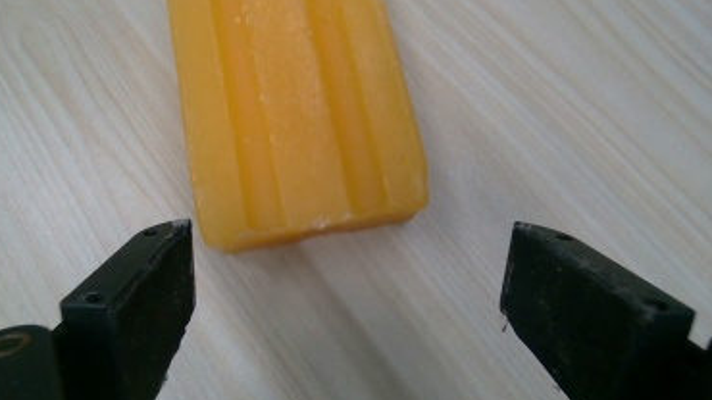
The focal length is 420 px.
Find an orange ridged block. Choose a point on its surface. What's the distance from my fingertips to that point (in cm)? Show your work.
Where the fingertips would meet: pixel (340, 243), depth ≈ 11.2 cm
Orange ridged block: pixel (308, 162), depth ≈ 12.6 cm
Ahead = object depth - fingertip depth = 12.6 - 11.2 = 1.4 cm
Right of the fingertips ≈ -0.8 cm
Down from the fingertips ≈ -2.3 cm
Distance = sqrt(ahead^2 + right^2 + down^2) = sqrt(1.4^2 + (-0.8)^2 + (-2.3)^2) = 2.8 cm
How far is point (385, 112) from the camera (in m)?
0.128
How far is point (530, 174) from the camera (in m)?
0.155
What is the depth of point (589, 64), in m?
0.162
